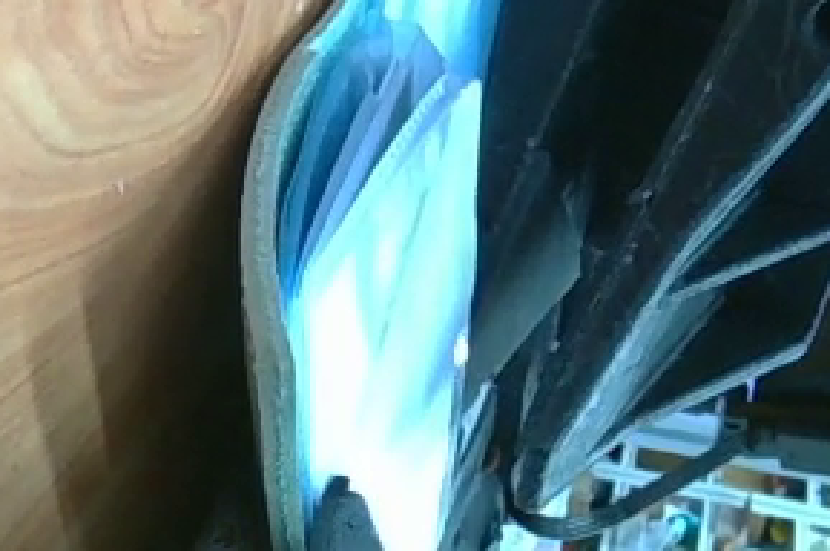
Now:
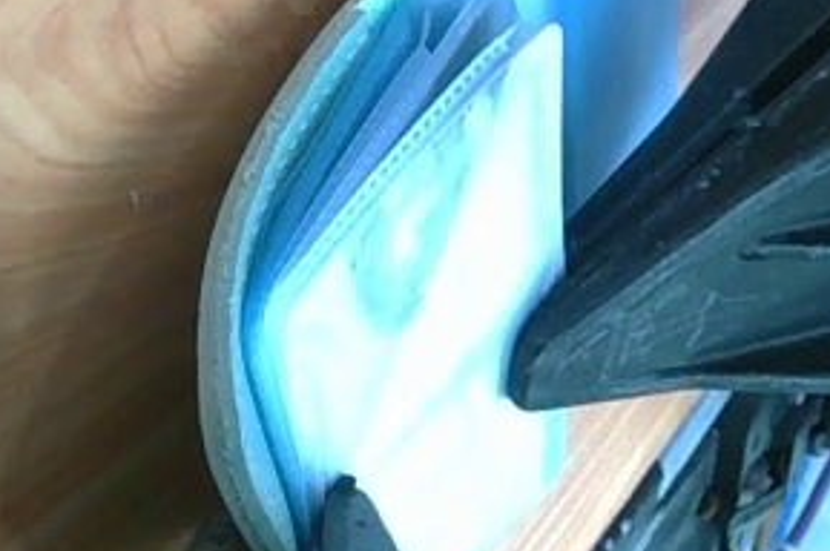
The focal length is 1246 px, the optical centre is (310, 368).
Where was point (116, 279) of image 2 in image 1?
[106, 280]
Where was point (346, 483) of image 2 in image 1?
[339, 484]
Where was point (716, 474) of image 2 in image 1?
[495, 427]
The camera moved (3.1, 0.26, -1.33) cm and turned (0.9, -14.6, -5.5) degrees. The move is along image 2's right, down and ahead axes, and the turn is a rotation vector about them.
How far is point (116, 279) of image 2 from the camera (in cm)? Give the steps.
In image 1: (106, 280)
Lens distortion: small
With the camera's turn undone = (106, 280) rotated by (-0.9, 14.6, 5.5) degrees = (434, 297)
Disparity in x = 434 - 116 = 318 px
Pixels from centre = 434 - 310 = 124 px
Depth = (focal length × move right - pixels from centre × move ahead) / disparity = (1246 × 3.1 - 124 × (-1.33)) / 318 = (3862.6 - (-164.92)) / 318 = 4027.52 / 318 = 12.7 cm
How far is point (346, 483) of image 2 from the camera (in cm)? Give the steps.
In image 1: (339, 484)
Lens distortion: small
With the camera's turn undone = (339, 484) rotated by (-0.9, 14.6, 5.5) degrees = (653, 527)
Disparity in x = 653 - 346 = 307 px
Pixels from centre = 653 - 310 = 343 px
Depth = (focal length × move right - pixels from centre × move ahead) / disparity = (1246 × 3.1 - 343 × (-1.33)) / 307 = (3862.6 - (-456.19)) / 307 = 4318.79 / 307 = 14.1 cm
